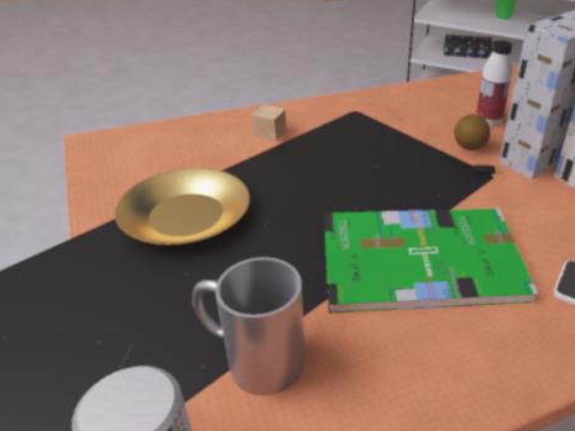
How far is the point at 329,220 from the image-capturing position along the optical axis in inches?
27.51

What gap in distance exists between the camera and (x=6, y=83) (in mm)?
2620

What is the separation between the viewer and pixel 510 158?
2.591 ft

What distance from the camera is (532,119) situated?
72.9cm

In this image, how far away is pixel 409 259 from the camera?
0.63 meters

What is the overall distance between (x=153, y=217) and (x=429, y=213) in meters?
0.35

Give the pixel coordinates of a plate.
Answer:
(182, 205)

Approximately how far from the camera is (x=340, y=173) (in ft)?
2.64

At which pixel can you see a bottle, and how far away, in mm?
(495, 84), 848 mm

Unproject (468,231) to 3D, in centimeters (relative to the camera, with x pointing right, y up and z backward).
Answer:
(22.3, -2.0, -66.5)

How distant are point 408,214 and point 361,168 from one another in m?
0.14

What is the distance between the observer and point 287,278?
514 mm

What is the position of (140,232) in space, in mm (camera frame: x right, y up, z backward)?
(-170, -20, -699)

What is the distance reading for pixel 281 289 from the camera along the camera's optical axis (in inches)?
20.87
